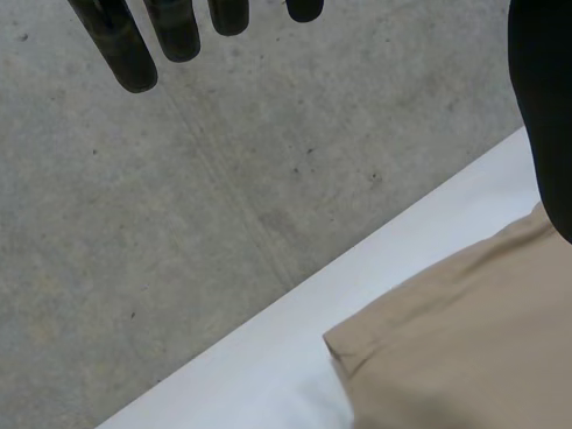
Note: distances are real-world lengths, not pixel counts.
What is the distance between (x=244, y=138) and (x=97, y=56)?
0.750ft

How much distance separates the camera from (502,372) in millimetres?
285

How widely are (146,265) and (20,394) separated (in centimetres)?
21.9

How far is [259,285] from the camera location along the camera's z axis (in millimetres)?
700

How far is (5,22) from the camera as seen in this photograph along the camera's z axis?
60.6 centimetres

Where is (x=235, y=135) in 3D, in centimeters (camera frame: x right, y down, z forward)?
(-7.5, -11.9, 69.0)

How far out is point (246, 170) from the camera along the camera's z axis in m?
0.694

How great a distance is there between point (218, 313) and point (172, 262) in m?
0.099

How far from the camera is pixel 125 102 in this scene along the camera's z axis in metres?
0.647

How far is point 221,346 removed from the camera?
2.133 ft

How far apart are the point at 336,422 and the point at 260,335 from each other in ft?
0.877

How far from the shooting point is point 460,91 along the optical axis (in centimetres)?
80.1

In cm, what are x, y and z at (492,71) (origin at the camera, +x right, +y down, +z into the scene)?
(38.6, -26.8, 82.0)

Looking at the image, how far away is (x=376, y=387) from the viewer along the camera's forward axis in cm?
33.9

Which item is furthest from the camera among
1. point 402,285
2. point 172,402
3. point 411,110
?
point 411,110

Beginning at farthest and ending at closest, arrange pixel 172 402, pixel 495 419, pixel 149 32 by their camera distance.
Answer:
pixel 149 32, pixel 172 402, pixel 495 419

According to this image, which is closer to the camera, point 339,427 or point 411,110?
point 339,427

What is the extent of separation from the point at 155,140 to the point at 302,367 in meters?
0.386

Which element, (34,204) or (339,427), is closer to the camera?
(339,427)

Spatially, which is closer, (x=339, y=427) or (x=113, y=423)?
(x=339, y=427)

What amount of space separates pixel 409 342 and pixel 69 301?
1.534 feet

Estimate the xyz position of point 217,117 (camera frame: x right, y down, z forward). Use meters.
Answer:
(-0.101, -0.145, 0.682)

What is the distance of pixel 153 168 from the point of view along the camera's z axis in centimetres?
65.7
